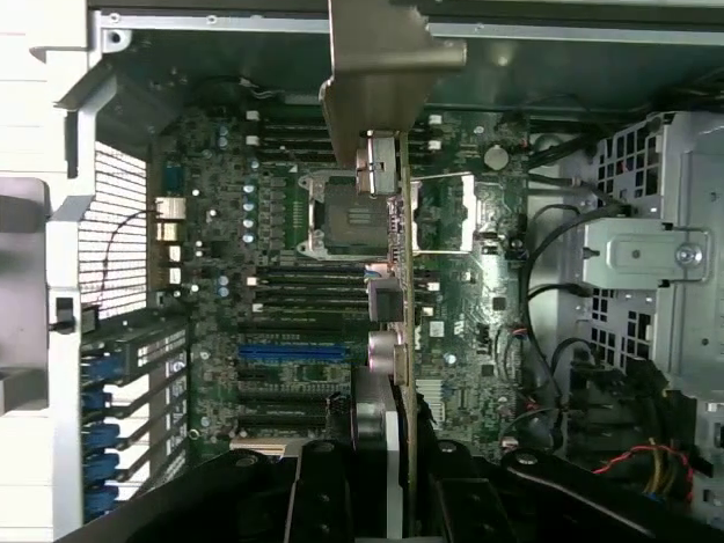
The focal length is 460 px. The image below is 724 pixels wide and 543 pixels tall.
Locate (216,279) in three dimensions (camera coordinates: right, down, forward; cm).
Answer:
(-12.4, 0.7, 38.6)

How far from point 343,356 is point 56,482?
0.213 m

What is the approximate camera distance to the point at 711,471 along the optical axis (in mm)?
296

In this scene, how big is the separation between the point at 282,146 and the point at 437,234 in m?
0.149

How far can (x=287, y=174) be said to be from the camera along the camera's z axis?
38.4cm

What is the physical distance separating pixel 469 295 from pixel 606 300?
11.1 cm

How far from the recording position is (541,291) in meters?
0.395

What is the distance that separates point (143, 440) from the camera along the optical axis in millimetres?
308

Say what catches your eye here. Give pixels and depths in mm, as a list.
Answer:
- motherboard [278,283]: 385 mm
- gpu [397,338]: 132 mm

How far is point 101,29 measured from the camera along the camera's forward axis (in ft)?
0.764

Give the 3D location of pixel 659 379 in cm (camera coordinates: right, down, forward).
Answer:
(20.0, 7.2, 30.4)

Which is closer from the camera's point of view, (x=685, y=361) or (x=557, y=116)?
(x=685, y=361)

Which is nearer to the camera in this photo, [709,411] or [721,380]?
[709,411]

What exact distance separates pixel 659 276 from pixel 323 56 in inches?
10.42

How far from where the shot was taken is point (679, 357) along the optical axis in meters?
0.315

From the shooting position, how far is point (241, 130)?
381 millimetres

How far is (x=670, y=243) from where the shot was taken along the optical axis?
0.309 meters

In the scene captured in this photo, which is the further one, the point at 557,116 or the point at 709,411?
the point at 557,116
